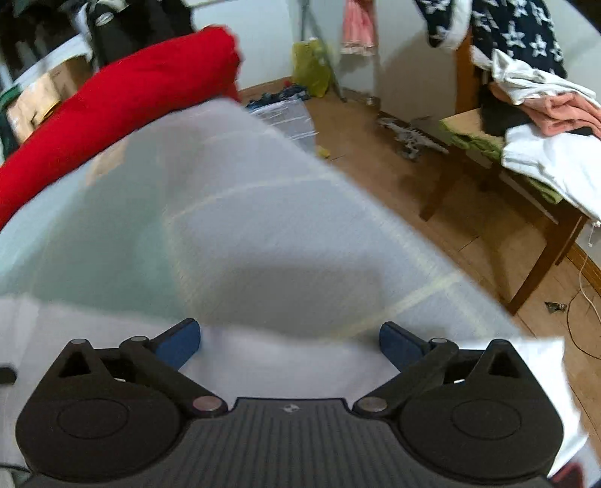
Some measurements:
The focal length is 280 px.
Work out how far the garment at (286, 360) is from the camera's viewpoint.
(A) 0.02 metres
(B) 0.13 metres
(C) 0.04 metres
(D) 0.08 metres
B
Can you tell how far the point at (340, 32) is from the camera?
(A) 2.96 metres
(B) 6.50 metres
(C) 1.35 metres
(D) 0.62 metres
C
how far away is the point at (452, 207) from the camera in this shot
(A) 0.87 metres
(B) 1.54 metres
A
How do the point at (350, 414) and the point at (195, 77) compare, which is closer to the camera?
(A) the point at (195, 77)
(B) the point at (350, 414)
B
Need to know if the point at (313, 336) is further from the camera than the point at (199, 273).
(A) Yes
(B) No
B
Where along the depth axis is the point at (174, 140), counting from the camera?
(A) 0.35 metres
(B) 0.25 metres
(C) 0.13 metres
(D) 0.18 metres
A
